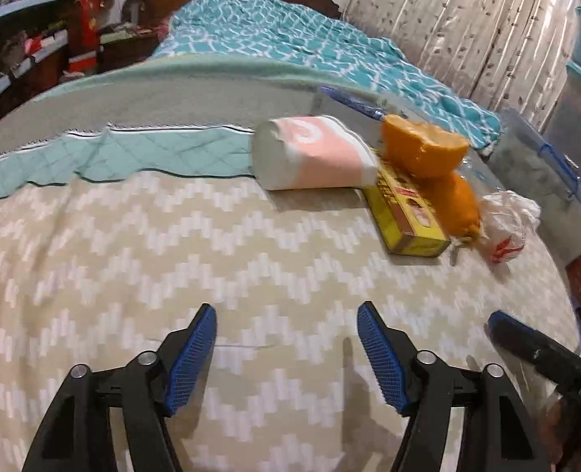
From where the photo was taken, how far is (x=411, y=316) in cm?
15.7

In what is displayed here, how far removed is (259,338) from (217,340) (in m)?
0.022

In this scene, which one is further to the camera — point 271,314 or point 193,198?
point 193,198

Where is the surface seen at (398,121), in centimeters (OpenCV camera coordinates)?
(10.6, -11.4, 21.7)

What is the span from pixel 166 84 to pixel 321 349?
1.400 ft

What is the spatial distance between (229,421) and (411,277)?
0.520 feet

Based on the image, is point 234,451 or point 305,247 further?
point 305,247

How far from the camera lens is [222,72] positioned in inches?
15.29

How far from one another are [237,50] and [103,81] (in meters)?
0.496

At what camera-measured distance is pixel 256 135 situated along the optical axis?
0.189 m

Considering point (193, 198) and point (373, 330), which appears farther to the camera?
point (193, 198)

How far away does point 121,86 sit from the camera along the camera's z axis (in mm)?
305

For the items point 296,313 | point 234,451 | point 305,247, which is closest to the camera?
point 234,451

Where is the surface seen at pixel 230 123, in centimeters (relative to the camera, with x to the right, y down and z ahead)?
(-6.6, -12.6, 26.0)

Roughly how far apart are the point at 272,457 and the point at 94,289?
129 mm

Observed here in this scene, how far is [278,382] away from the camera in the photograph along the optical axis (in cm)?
11.3

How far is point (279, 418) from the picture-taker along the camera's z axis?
10.1 centimetres

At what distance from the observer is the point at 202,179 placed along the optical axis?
0.188 metres

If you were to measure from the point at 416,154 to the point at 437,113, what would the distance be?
2.060ft

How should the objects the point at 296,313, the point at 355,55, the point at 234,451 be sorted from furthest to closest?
the point at 355,55, the point at 296,313, the point at 234,451

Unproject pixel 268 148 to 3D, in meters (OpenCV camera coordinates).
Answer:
(-0.016, -0.065, 0.180)

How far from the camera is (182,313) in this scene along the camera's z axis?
0.121 metres

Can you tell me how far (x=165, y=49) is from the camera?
539 millimetres
